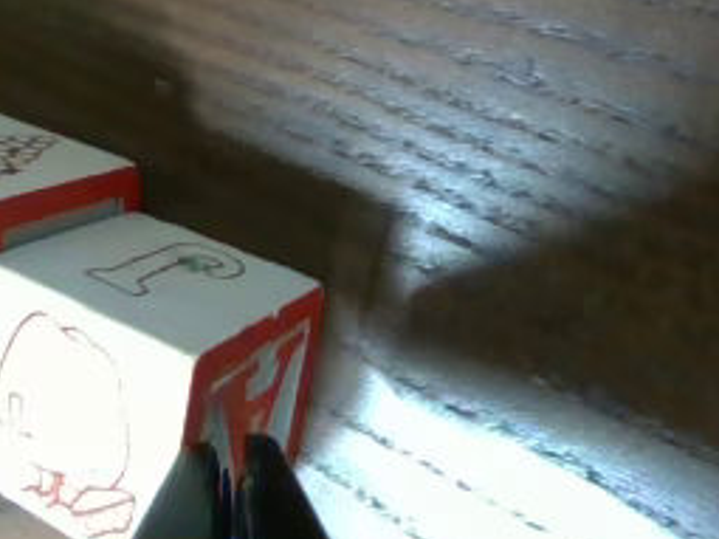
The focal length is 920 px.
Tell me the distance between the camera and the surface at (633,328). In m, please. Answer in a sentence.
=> The surface at (633,328) lies at roughly 0.102 m from the camera.
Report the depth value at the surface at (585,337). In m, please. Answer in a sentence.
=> The depth of the surface at (585,337) is 0.104 m.
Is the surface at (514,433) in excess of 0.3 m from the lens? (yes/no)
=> No
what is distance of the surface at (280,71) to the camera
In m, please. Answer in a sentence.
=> From the viewpoint of this photo, the surface at (280,71) is 0.111 m away.
